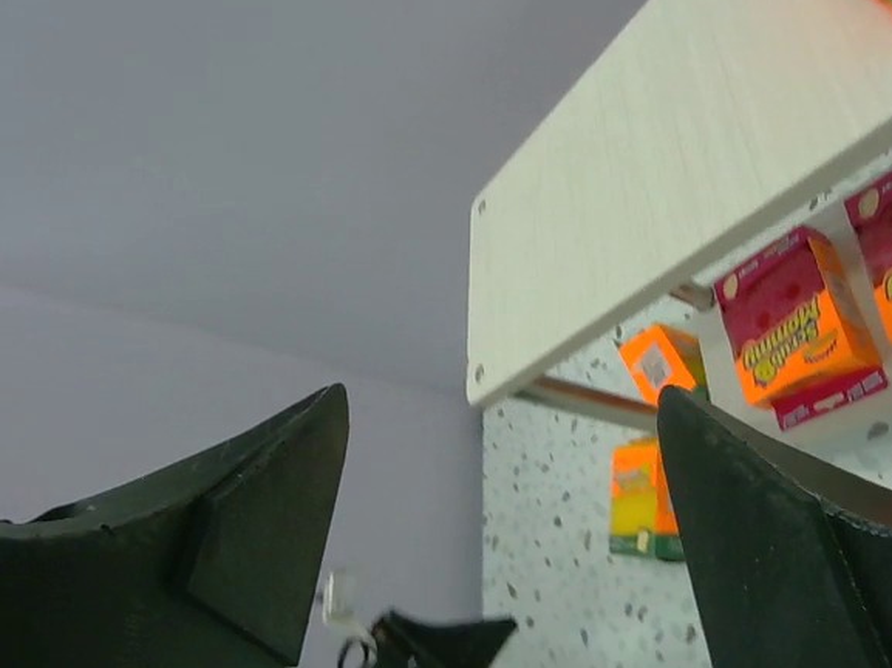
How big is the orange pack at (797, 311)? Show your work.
Physical size ≈ 11.0 cm
Endpoints: (728, 339), (849, 291)
Size in the image = √((849 − 728)² + (339 − 291)²) = 130 px
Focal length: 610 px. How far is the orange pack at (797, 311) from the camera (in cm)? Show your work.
Depth = focal length × physical size ÷ size in the image = 610 × 11.0 ÷ 130 = 51.6 cm
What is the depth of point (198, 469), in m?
0.091
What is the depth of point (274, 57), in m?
0.559
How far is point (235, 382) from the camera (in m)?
0.984
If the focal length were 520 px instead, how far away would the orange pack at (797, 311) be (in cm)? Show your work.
Depth = focal length × physical size ÷ size in the image = 520 × 11.0 ÷ 130 = 44.0 cm
